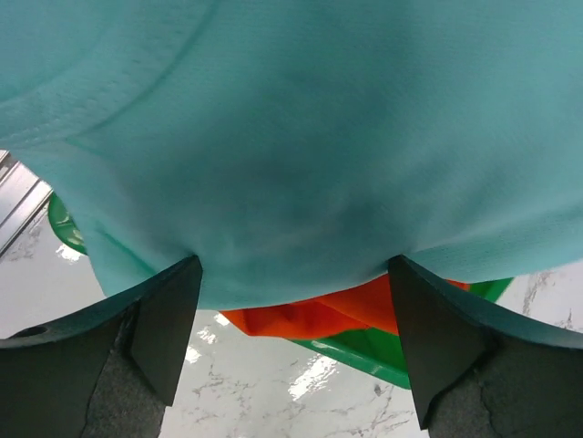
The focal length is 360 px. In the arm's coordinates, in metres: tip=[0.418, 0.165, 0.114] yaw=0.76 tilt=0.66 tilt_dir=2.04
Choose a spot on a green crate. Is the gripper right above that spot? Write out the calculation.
Green crate: pixel (360, 351)
Going straight down, the gripper lands at: (292, 265)
Error right in the picture ≈ 0.051 m
Error up in the picture ≈ -0.079 m
Picture right, in the arm's axes = (cos(yaw), sin(yaw)) = (cos(0.76), sin(0.76)) = (0.725, 0.689)
Picture up, in the arm's axes = (-sin(yaw), cos(yaw)) = (-0.689, 0.725)
Move = error right × picture right + error up × picture up = 0.051 × (0.725, 0.689) + (-0.079) × (-0.689, 0.725) = (0.091, -0.022) m
New position = tip + move = (0.418, 0.165) + (0.091, -0.022) = (0.509, 0.143) m
Distance to move = √(0.091² + (-0.022)²) = 0.094 m
Lined up (within 0.02 m)? 0.094 ≥ 0.02, so no
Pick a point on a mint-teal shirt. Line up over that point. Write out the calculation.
Mint-teal shirt: pixel (301, 137)
Going straight down, the gripper lands at: (292, 265)
Error right in the picture ≈ 0.000 m
Error up in the picture ≈ 0.052 m
Picture right, in the arm's axes = (cos(yaw), sin(yaw)) = (cos(0.76), sin(0.76)) = (0.725, 0.689)
Picture up, in the arm's axes = (-sin(yaw), cos(yaw)) = (-0.689, 0.725)
Move = error right × picture right + error up × picture up = 0.000 × (0.725, 0.689) + 0.052 × (-0.689, 0.725) = (-0.036, 0.038) m
New position = tip + move = (0.418, 0.165) + (-0.036, 0.038) = (0.382, 0.203) m
Distance to move = √((-0.036)² + 0.038²) = 0.052 m
Already lined up (within 0.02 m)? 0.052 ≥ 0.02, so no
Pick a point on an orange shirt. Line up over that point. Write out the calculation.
Orange shirt: pixel (337, 315)
Going straight down, the gripper lands at: (292, 265)
Error right in the picture ≈ 0.028 m
Error up in the picture ≈ -0.039 m
Picture right, in the arm's axes = (cos(yaw), sin(yaw)) = (cos(0.76), sin(0.76)) = (0.725, 0.689)
Picture up, in the arm's axes = (-sin(yaw), cos(yaw)) = (-0.689, 0.725)
Move = error right × picture right + error up × picture up = 0.028 × (0.725, 0.689) + (-0.039) × (-0.689, 0.725) = (0.047, -0.009) m
New position = tip + move = (0.418, 0.165) + (0.047, -0.009) = (0.465, 0.156) m
Distance to move = √(0.047² + (-0.009)²) = 0.048 m
Already lined up (within 0.02 m)? 0.048 ≥ 0.02, so no
